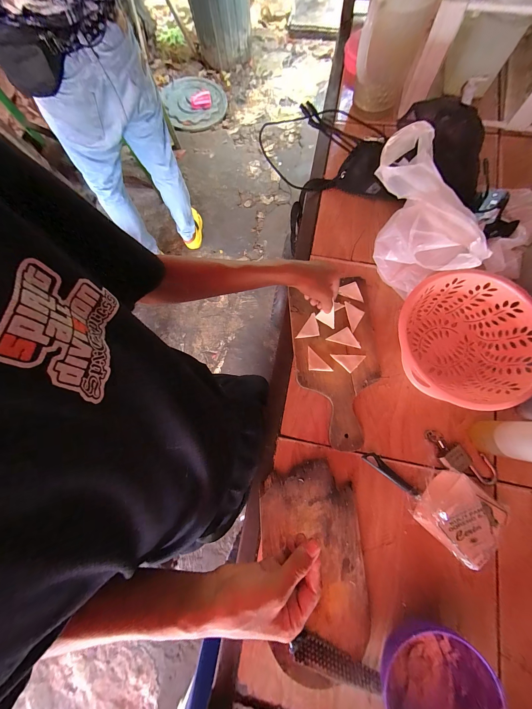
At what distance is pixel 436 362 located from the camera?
521 mm

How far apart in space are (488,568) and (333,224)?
710 mm

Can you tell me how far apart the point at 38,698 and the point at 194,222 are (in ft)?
8.382

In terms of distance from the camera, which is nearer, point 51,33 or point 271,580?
point 271,580

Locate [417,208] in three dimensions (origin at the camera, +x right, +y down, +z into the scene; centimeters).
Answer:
(24.9, -24.0, 42.4)

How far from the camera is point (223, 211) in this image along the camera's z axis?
1.691m

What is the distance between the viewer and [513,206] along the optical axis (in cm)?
56.7

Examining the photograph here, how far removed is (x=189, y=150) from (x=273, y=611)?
2347 mm

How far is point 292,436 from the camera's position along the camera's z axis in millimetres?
497

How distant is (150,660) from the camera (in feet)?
4.021

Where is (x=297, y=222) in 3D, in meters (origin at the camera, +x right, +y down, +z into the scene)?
(0.089, -0.368, 0.716)

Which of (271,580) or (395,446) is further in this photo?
(395,446)

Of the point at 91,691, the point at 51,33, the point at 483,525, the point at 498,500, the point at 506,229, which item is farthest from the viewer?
the point at 91,691

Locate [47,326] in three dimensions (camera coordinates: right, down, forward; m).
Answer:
(-0.118, -0.015, 0.139)

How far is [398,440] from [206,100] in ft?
8.247

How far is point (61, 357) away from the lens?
5.71 inches

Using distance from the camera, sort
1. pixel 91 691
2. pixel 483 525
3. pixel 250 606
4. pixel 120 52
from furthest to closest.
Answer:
pixel 91 691
pixel 120 52
pixel 483 525
pixel 250 606

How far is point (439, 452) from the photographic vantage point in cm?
47.2

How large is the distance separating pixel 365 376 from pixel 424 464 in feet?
0.620

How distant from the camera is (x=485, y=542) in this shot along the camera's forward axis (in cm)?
40.6

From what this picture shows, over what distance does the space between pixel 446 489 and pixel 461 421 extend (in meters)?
0.136

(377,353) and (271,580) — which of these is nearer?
(271,580)

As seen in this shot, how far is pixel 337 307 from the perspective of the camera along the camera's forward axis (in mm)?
536
